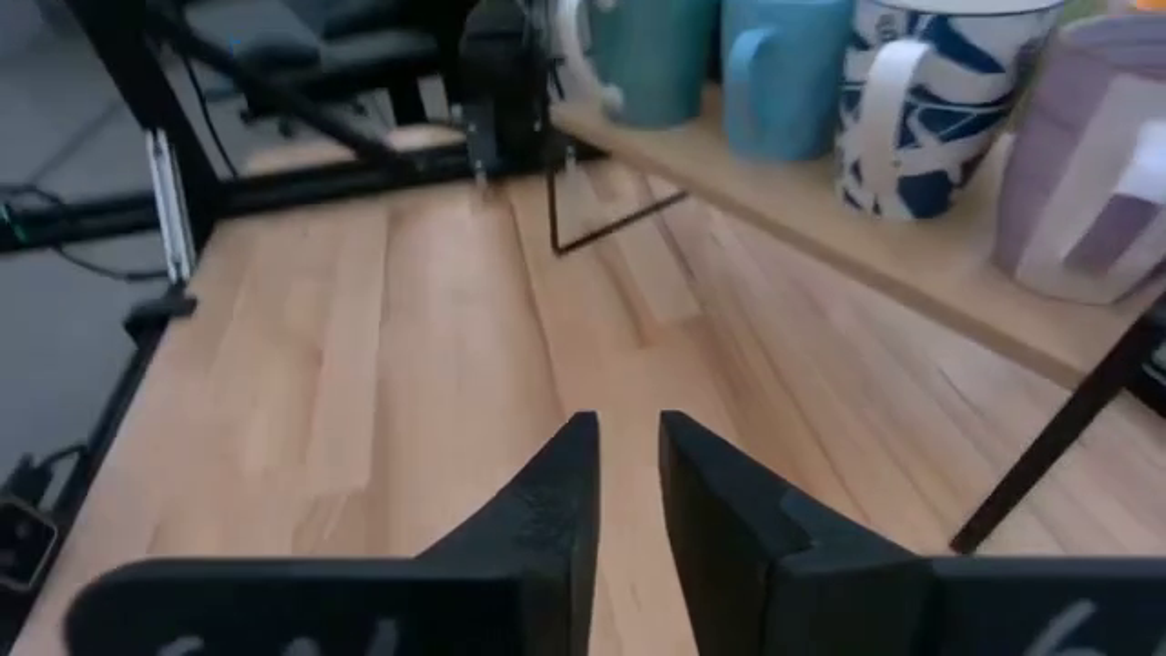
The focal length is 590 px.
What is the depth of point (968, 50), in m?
0.257
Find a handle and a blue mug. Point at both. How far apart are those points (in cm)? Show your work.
Handle: pixel (900, 55), depth ≈ 25.5 cm
Blue mug: pixel (649, 33), depth ≈ 39.0 cm
Gap across the image ≈ 12.2 cm
Depth gap = 39.0 - 25.5 = 13.5 cm
Distance = sqrt(gap across the image^2 + depth gap^2) = sqrt(12.2^2 + 13.5^2) = 18.2 cm
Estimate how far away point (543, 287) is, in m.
0.543
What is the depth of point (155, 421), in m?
0.450
